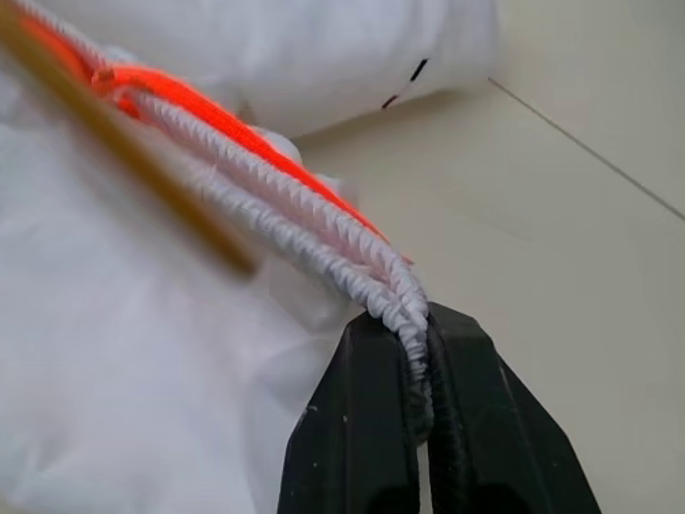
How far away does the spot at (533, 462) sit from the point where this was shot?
60 mm or so.
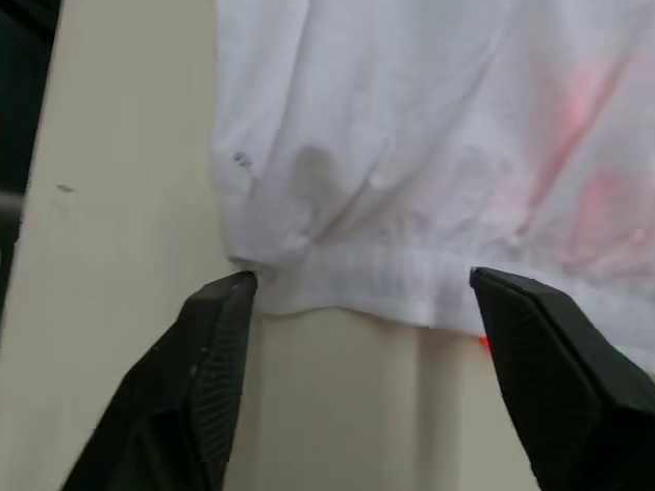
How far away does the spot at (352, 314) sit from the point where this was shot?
120 mm or so.
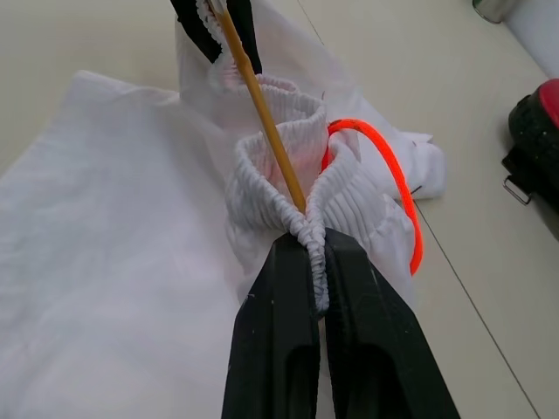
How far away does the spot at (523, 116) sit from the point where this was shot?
389 mm or so.
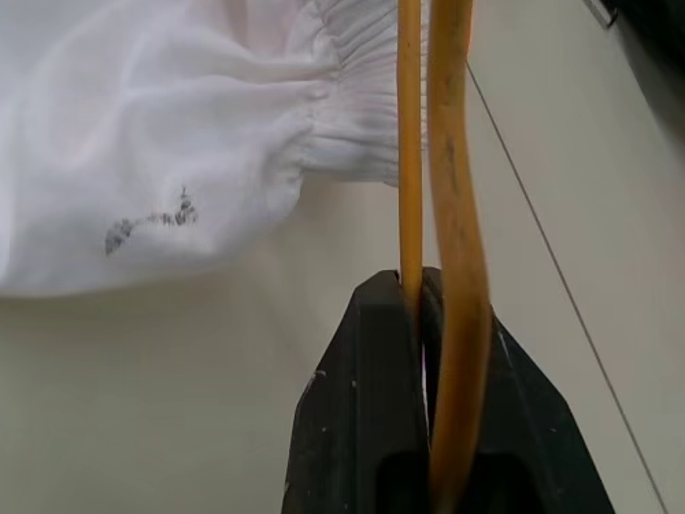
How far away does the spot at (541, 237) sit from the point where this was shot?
242 mm or so.
